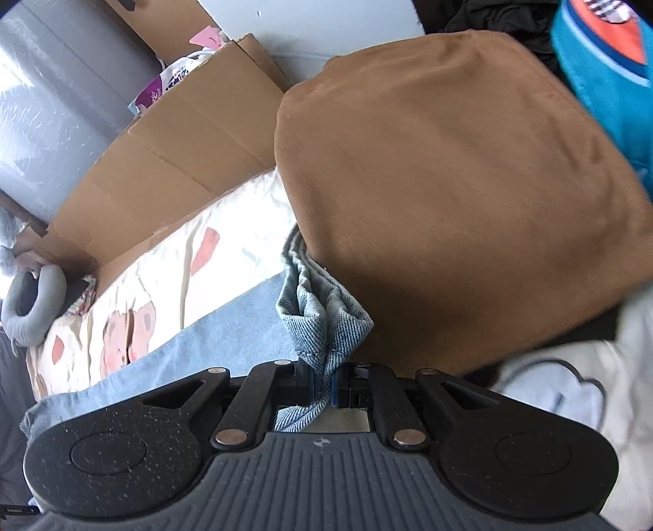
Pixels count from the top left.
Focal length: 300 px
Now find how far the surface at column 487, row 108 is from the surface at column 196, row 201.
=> 0.507 m
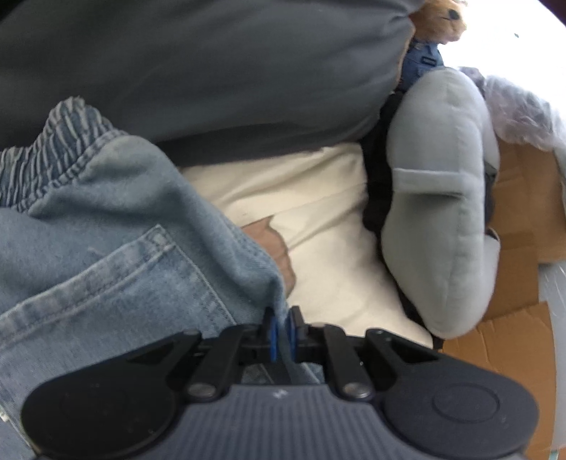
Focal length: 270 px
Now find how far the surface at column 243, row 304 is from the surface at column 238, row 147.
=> 0.102 m
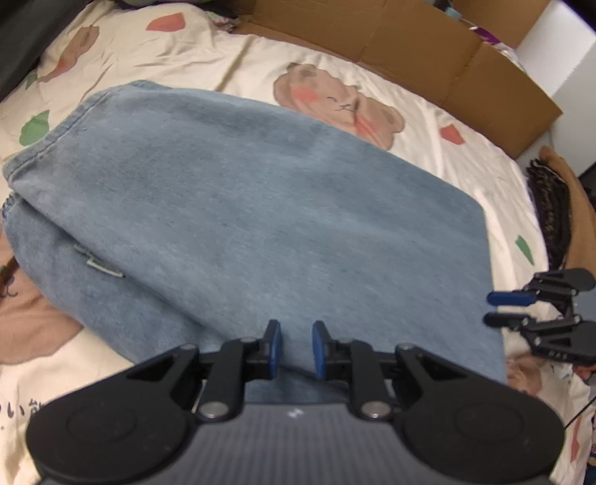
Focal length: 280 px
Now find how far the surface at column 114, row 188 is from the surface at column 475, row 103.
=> 0.651 m
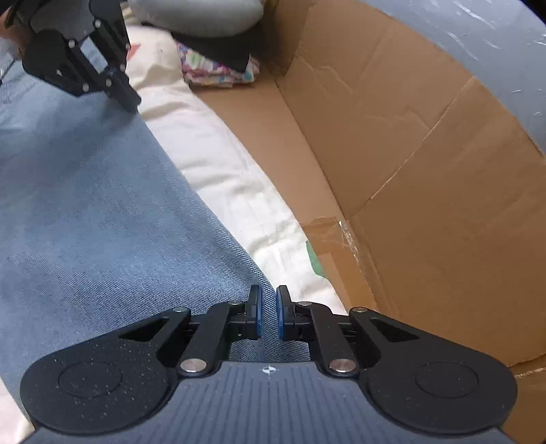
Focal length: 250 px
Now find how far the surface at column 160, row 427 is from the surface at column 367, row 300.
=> 0.237 m
